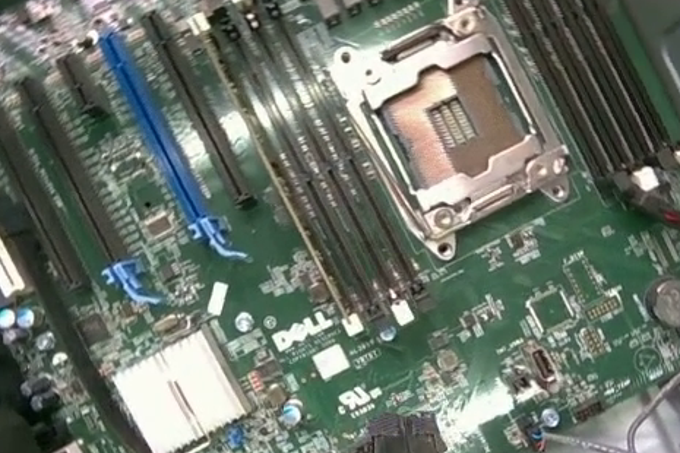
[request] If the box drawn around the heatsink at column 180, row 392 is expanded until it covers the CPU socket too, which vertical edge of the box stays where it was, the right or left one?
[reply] Left
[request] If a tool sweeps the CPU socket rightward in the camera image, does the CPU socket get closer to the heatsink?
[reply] No
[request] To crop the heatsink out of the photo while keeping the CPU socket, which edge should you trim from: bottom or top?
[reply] Bottom
